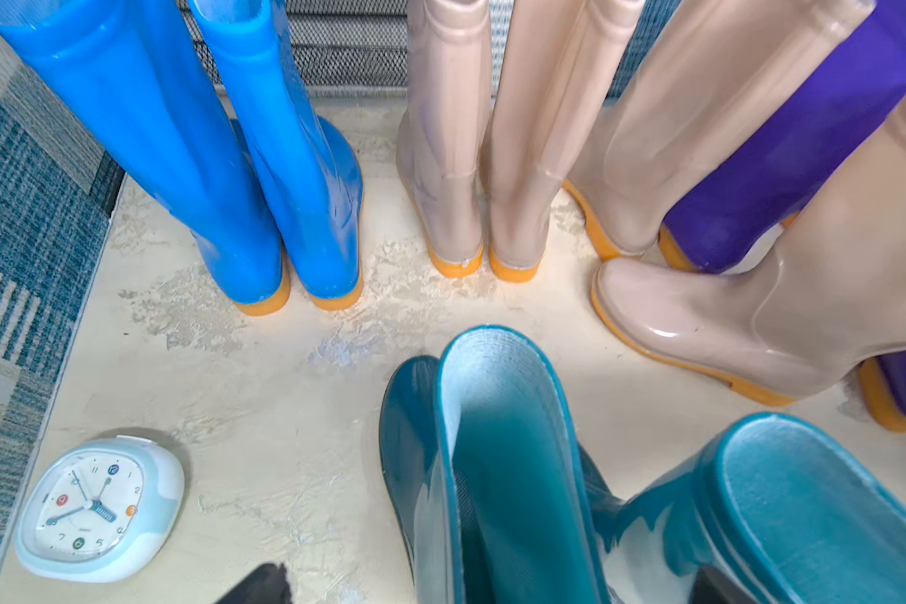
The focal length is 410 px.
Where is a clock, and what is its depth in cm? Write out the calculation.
Position in the image: (100, 513)
Edges: (39, 480), (163, 542)
Size in the image = sqrt((163 - 39)^2 + (542 - 480)^2) = 139 px
Actual size ≈ 10.4 cm
Distance = focal length * actual size / size in the image = 410 * 10.4 / 139 = 30.7 cm
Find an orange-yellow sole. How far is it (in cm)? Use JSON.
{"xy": [757, 393], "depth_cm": 42.3}
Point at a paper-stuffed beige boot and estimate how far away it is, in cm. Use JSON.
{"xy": [737, 51], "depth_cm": 32.2}
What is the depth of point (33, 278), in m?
0.411
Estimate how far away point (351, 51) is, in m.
0.496
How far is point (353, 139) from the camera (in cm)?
53.5
